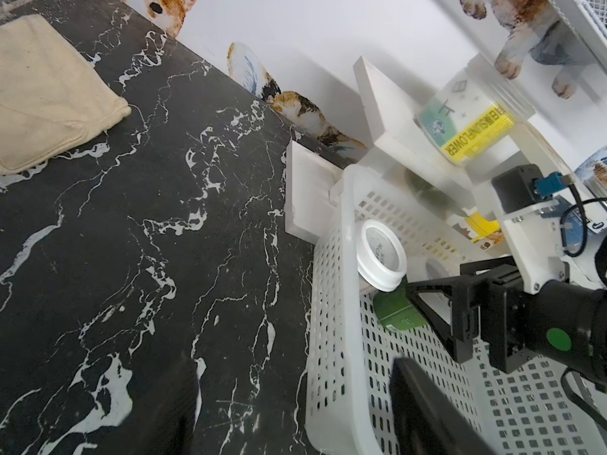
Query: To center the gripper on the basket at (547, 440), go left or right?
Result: right
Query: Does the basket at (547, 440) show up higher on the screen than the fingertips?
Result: no
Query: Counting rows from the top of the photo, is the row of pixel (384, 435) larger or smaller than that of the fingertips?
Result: larger
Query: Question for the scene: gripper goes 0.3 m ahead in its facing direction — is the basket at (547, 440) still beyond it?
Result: no
